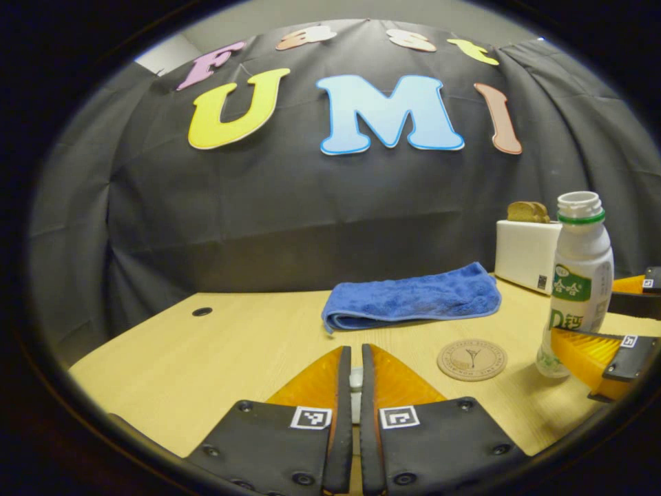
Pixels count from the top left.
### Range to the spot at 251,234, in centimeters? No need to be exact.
57 centimeters

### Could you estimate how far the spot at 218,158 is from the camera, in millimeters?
534 millimeters

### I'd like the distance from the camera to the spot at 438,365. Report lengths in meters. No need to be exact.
0.21 meters

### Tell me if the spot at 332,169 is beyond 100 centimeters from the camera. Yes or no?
no

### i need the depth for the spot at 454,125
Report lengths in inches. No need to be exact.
17 inches

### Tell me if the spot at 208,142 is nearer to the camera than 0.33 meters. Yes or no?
no

